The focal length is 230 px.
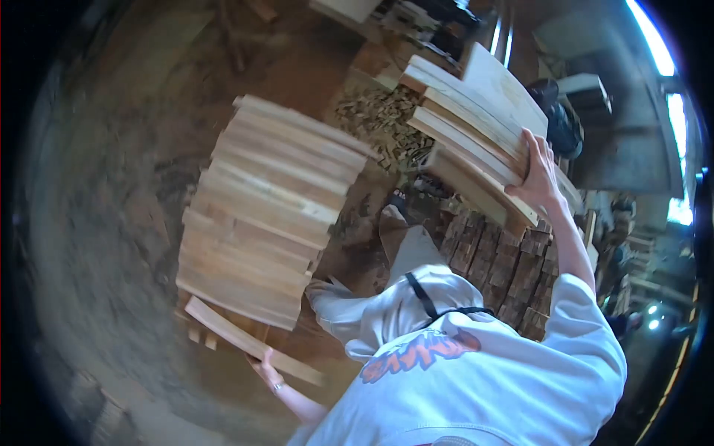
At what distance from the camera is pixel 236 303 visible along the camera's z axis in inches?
25.56

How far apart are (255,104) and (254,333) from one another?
0.86 m

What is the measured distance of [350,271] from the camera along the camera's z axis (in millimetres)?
1319

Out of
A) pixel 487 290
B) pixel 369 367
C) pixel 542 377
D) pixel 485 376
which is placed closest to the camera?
pixel 542 377

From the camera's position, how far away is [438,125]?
33.8 centimetres

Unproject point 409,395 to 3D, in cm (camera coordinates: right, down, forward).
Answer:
(5.1, 18.5, 19.5)

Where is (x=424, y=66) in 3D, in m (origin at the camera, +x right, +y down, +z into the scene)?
(0.107, -0.272, 0.311)

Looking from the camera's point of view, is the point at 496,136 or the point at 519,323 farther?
the point at 519,323

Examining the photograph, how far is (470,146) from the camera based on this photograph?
0.35 metres

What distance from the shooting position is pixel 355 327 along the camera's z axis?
577 mm

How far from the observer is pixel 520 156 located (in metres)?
0.35

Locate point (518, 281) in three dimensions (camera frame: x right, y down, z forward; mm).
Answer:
(626, 224, 740)

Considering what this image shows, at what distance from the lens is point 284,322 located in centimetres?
71.3

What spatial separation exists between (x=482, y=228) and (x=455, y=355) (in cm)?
95.5

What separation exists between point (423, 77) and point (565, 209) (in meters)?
0.36

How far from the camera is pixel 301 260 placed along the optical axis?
2.346 feet

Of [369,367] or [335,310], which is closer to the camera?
[369,367]

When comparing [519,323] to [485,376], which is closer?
[485,376]

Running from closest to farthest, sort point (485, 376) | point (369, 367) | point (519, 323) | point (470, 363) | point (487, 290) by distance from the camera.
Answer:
point (485, 376), point (470, 363), point (369, 367), point (519, 323), point (487, 290)

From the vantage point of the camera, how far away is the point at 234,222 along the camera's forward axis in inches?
25.42

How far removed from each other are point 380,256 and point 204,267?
0.98 metres

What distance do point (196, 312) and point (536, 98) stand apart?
149.4 cm

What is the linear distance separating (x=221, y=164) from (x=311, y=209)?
13.30 inches
